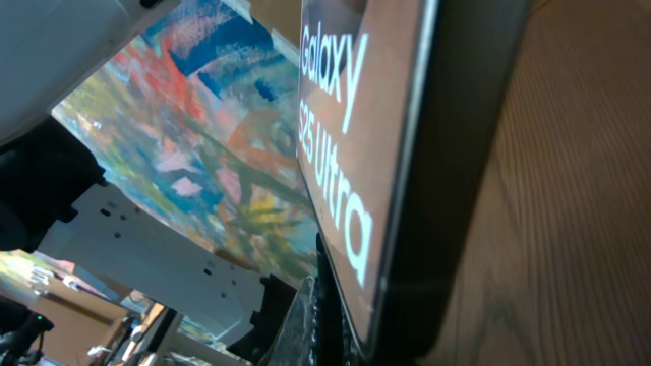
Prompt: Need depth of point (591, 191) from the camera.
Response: 30cm

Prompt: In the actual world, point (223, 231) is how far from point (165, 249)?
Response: 123cm

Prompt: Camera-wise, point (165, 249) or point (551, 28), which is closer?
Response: Point (165, 249)

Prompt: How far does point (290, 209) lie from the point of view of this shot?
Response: 122cm

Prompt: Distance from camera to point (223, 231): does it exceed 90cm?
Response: Yes

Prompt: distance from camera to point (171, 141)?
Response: 112cm

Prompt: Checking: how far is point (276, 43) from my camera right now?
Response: 76cm

